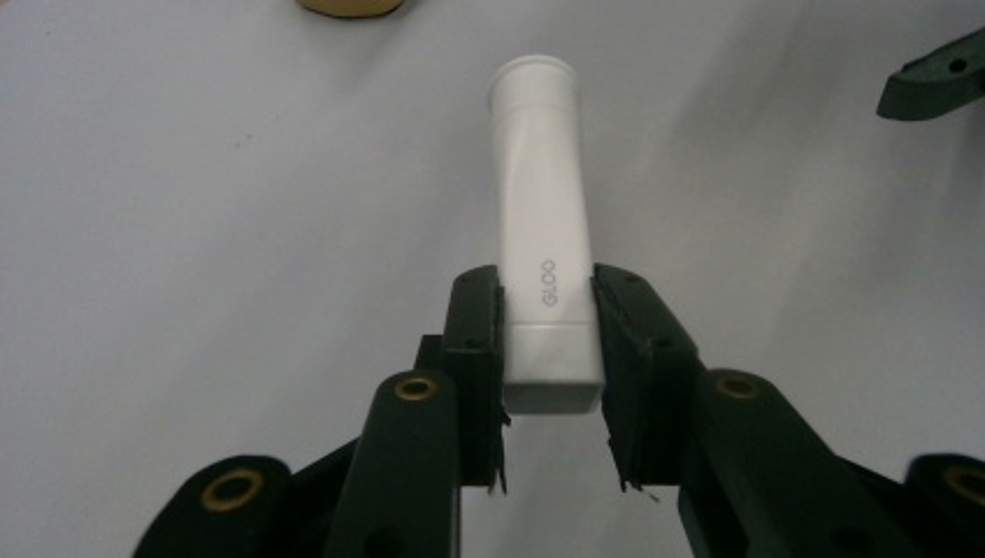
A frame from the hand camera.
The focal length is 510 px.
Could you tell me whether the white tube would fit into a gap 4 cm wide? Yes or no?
yes
